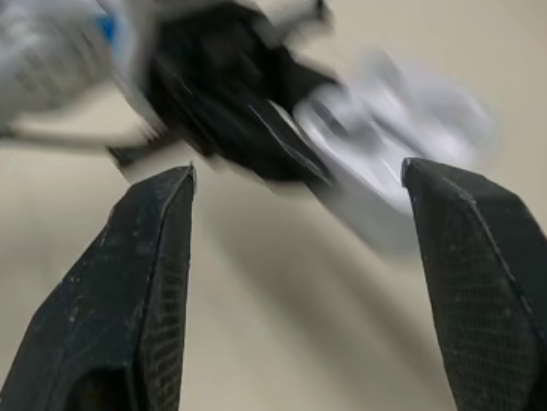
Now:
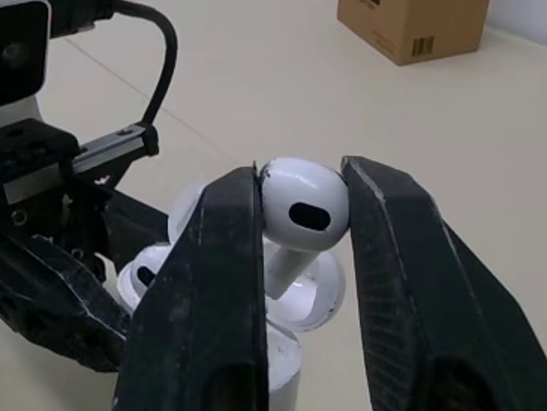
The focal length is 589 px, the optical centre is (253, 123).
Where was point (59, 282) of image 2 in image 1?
moved
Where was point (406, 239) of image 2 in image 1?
on the gripper
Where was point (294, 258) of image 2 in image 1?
on the gripper
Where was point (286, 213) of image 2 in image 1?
moved
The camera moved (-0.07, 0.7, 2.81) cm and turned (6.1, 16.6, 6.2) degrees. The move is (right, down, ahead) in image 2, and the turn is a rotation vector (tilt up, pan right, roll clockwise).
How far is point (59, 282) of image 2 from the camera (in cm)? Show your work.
Match in image 1: it moved, so can't triangulate
Depth by eye ≈ 14.9 cm
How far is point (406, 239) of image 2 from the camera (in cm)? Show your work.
Match in image 1: it moves with the camera, so can't triangulate
Depth by eye ≈ 7.2 cm
